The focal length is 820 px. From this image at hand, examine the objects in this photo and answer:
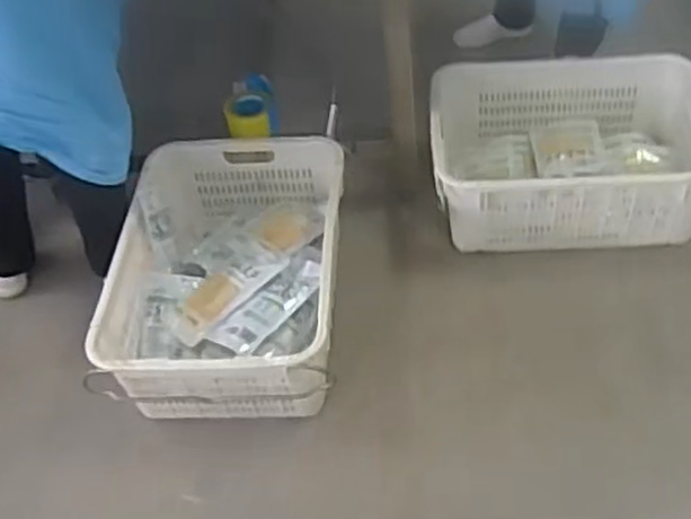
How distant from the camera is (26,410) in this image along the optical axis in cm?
155.8

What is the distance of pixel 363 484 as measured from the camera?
56.19 inches

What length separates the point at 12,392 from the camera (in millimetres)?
1584

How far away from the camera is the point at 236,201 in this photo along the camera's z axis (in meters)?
1.88

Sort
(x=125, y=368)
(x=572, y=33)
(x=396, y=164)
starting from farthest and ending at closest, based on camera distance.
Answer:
1. (x=572, y=33)
2. (x=396, y=164)
3. (x=125, y=368)

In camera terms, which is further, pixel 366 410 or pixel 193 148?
pixel 193 148

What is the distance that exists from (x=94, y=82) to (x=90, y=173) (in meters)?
0.17

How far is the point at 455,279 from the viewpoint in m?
1.80

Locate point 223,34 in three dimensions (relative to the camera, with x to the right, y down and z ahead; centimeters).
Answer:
(-34.8, -64.5, 239.2)

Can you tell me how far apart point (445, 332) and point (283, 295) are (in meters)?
0.38

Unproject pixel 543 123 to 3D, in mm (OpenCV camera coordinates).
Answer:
(484, -331, 1985)

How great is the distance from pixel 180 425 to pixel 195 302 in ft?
0.77

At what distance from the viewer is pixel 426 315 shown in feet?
5.77

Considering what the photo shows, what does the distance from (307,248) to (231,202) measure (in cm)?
26.3

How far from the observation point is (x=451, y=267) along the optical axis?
181.3 centimetres

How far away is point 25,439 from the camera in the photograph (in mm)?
1535

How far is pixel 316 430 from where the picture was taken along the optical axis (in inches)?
59.34

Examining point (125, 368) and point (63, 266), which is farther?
point (63, 266)

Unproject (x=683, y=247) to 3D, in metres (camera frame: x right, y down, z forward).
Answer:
(0.737, -0.026, 1.756)

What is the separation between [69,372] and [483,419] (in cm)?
78.5

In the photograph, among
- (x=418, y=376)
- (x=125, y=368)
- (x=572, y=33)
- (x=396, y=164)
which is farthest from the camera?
(x=572, y=33)

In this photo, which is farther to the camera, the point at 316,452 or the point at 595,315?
the point at 595,315

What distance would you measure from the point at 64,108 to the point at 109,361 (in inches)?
18.08
